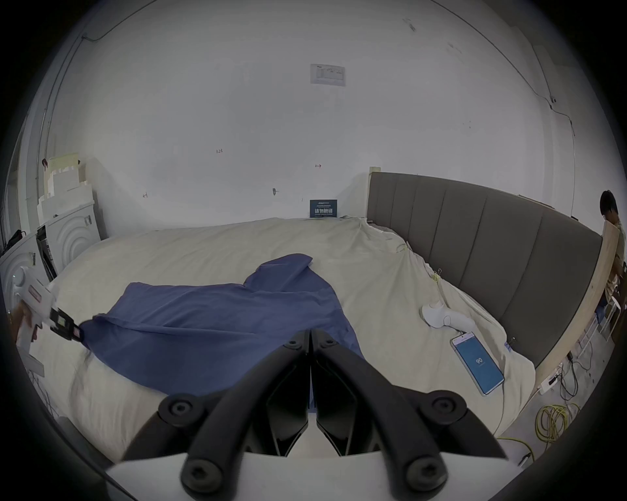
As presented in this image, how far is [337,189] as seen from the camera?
1.14 m

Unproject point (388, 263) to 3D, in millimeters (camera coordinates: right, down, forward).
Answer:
(241, 40, 568)

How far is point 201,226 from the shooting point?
1102mm

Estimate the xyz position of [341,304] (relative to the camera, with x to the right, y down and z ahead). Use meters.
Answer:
(0.064, 0.123, 0.415)

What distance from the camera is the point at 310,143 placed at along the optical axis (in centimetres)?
99.8

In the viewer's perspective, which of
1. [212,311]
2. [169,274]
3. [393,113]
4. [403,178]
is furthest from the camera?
[393,113]

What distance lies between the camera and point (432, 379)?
22.6 centimetres

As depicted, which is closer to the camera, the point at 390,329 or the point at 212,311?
the point at 390,329

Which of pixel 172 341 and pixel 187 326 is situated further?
pixel 187 326

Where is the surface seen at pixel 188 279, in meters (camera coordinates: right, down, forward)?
(-0.392, 0.087, 0.490)

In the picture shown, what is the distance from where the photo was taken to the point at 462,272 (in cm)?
39.9

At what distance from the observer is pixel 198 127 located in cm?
83.9

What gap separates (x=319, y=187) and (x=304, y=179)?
0.358 ft

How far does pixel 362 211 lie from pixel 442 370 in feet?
3.60

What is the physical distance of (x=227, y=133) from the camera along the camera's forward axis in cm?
89.5

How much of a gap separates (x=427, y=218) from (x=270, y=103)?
1.05 meters

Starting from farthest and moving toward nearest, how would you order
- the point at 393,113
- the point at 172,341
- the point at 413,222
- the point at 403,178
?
the point at 393,113 > the point at 403,178 > the point at 413,222 > the point at 172,341

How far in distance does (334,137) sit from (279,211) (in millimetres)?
581

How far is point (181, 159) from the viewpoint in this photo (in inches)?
35.34

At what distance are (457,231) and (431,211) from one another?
0.13 meters

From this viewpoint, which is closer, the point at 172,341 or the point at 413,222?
the point at 172,341

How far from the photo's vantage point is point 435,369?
242 millimetres

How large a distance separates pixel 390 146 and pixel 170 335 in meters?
1.43
